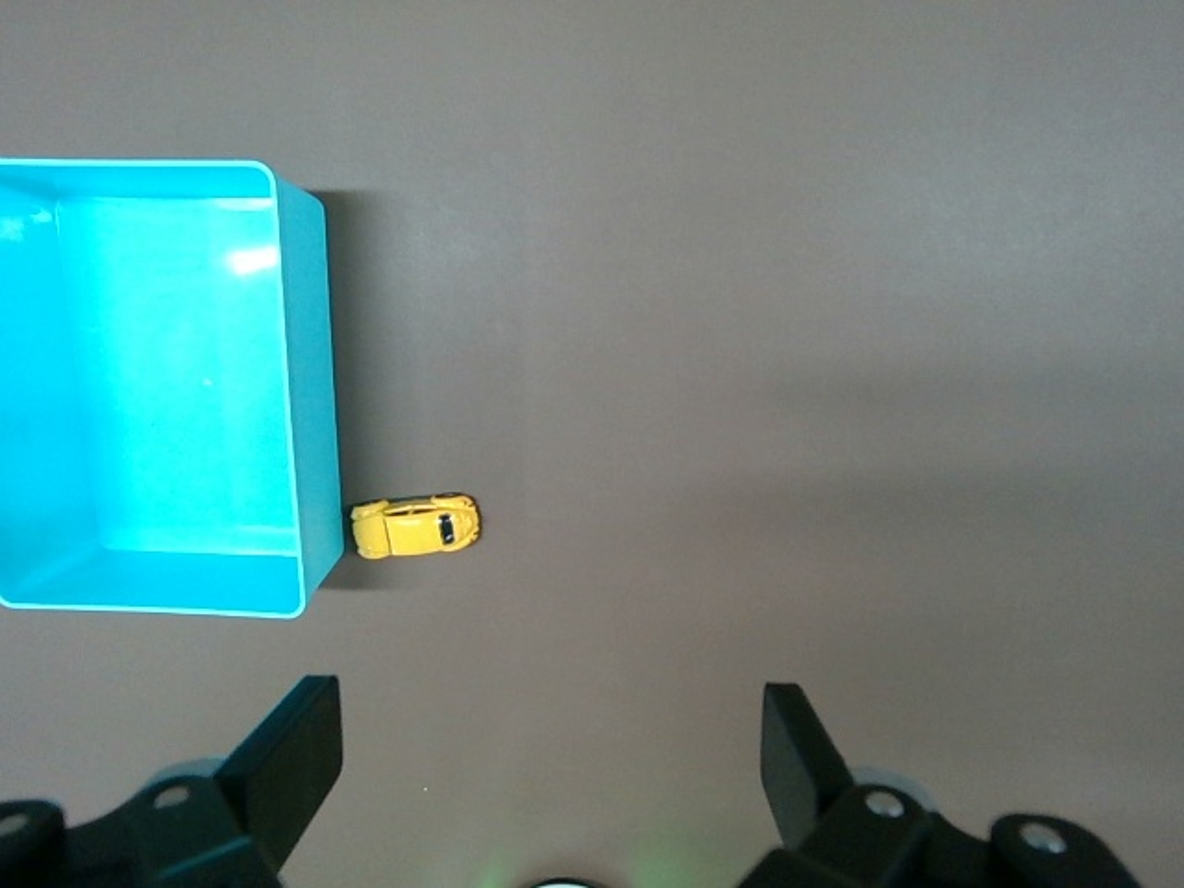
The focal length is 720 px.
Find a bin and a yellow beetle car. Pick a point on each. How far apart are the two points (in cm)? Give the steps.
Bin: pixel (309, 369), depth ~ 53.9 cm
Yellow beetle car: pixel (417, 526), depth ~ 58.5 cm
Gap across the image ~ 14.2 cm
Depth gap = 58.5 - 53.9 = 4.6 cm
Distance = sqrt(gap across the image**2 + depth gap**2) = sqrt(14.2**2 + 4.6**2) = 14.9 cm
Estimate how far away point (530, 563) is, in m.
0.621
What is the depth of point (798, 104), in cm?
53.5
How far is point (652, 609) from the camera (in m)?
0.625
